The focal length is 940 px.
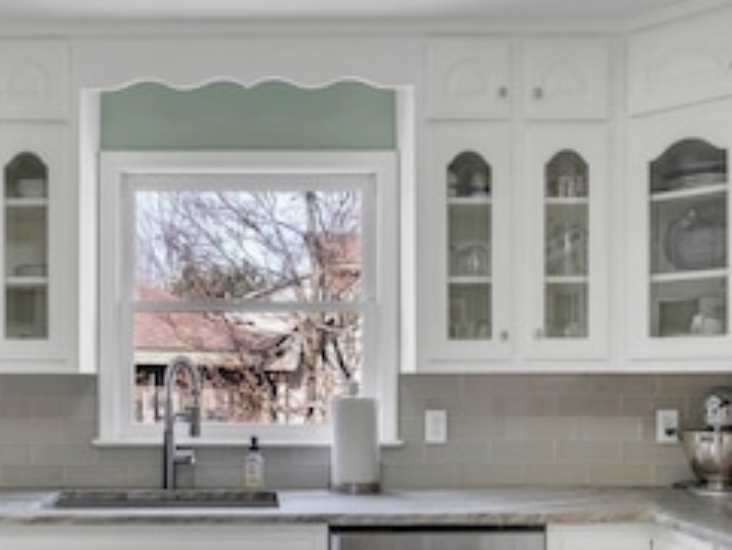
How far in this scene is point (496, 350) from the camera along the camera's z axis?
3.11 metres

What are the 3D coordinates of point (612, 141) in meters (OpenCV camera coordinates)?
(0.76, -0.41, 3.19)

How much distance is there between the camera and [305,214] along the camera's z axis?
3.42 m

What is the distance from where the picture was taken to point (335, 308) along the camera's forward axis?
338cm

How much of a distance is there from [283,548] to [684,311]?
1.44m

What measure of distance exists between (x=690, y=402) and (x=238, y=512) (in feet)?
5.53

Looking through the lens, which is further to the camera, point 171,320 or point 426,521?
point 171,320

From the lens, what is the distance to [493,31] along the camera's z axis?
3.20 metres

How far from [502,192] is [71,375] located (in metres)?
1.55

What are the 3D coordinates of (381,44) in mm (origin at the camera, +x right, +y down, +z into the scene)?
(31, -727, 3174)

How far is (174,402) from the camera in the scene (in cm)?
324

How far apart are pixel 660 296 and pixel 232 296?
55.7 inches

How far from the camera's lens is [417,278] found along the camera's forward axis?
3126 millimetres

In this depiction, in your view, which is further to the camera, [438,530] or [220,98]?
[220,98]

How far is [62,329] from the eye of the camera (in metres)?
2.95

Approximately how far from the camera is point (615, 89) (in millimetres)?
3208

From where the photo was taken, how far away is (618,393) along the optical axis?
339cm

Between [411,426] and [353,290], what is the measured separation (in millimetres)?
529

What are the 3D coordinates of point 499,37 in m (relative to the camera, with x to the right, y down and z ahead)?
(0.41, -0.74, 3.21)

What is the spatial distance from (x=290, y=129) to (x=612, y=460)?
5.30 ft
